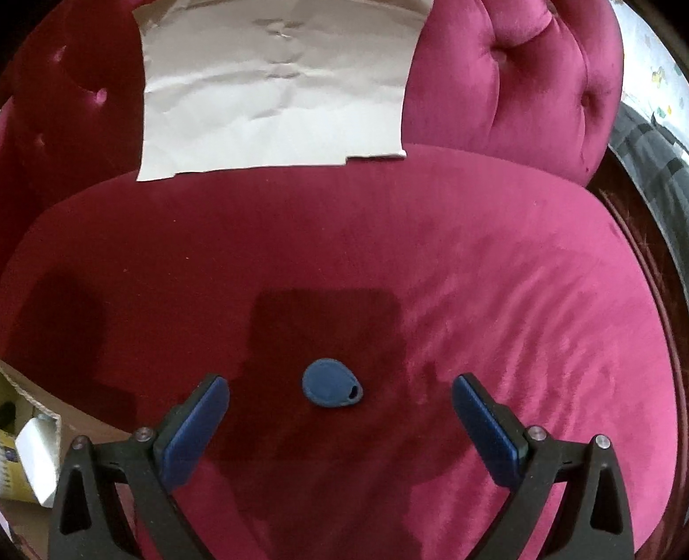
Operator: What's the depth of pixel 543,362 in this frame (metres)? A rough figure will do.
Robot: ~0.14 m
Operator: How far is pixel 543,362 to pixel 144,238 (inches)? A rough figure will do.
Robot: ~13 in
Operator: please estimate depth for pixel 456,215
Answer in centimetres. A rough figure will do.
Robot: ~21 cm
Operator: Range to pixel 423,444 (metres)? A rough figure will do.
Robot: ~0.12 m
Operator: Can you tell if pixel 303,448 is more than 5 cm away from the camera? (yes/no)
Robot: yes
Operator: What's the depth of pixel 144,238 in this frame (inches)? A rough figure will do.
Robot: ~7 in
